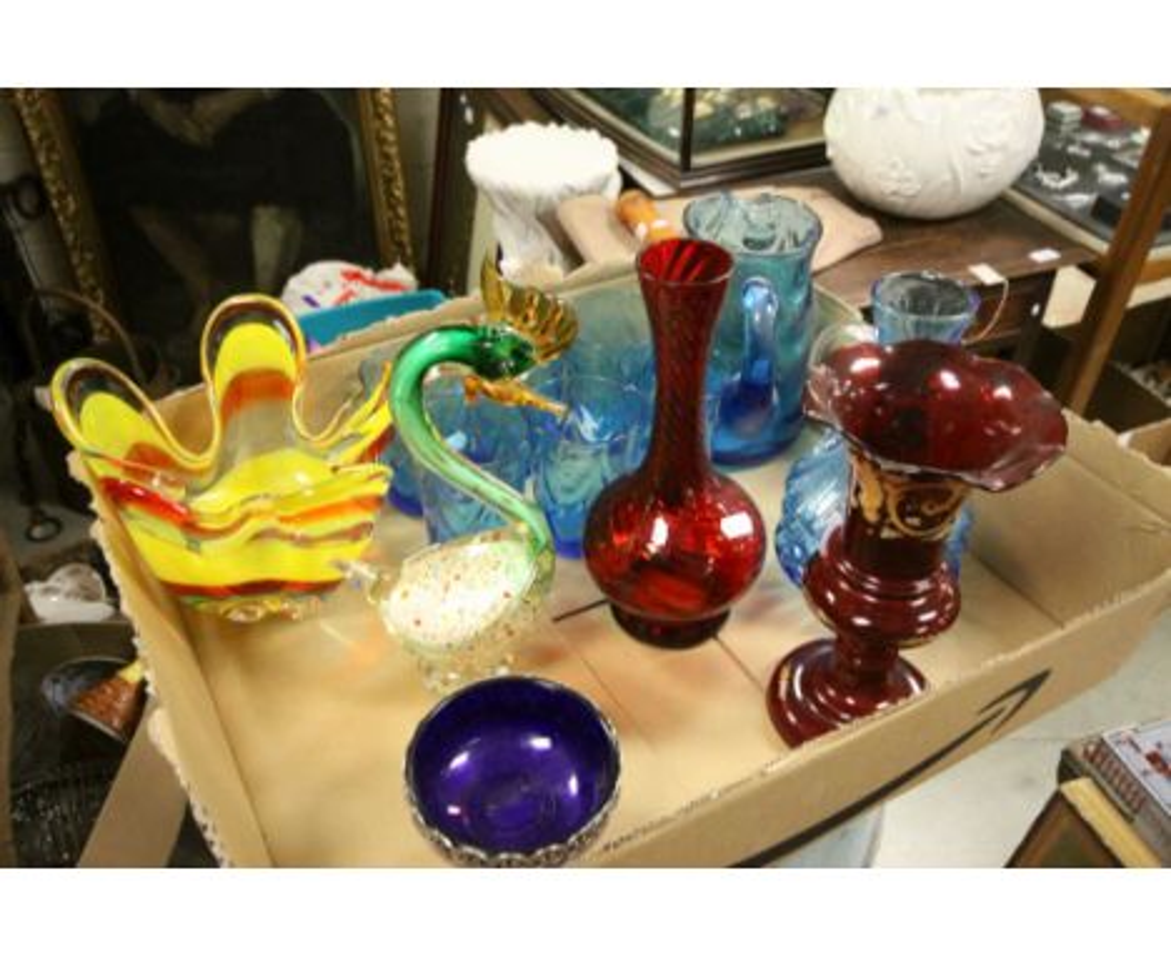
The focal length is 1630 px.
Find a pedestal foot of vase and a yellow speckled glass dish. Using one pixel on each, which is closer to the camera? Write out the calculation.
Pedestal foot of vase: at (831, 691), depth ≈ 94.3 cm
Yellow speckled glass dish: at (243, 474), depth ≈ 105.0 cm
Compare the depths: 94.3 < 105.0
Answer: pedestal foot of vase
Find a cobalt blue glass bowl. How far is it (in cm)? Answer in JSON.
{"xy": [514, 774], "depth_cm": 92.6}
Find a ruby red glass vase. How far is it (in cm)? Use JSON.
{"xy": [676, 486], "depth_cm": 95.0}
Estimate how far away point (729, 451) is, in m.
1.131
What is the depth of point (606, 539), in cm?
96.5
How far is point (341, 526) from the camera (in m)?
0.974
